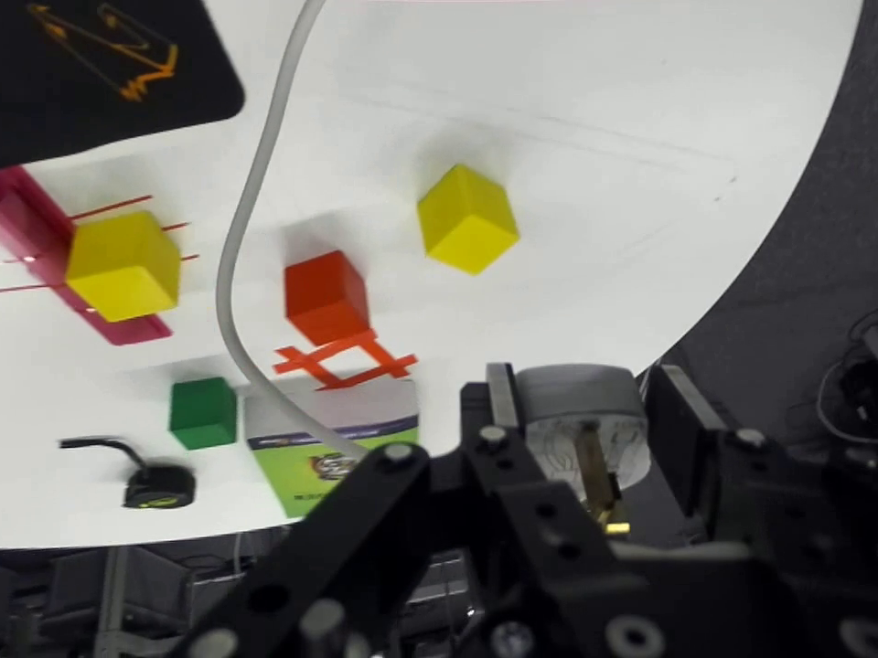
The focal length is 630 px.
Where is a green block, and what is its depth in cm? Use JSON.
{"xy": [203, 403], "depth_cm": 59.2}
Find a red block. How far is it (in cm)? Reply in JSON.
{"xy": [326, 295], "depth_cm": 47.0}
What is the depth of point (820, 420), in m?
3.077
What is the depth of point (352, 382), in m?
0.655
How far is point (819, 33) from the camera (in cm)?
39.6
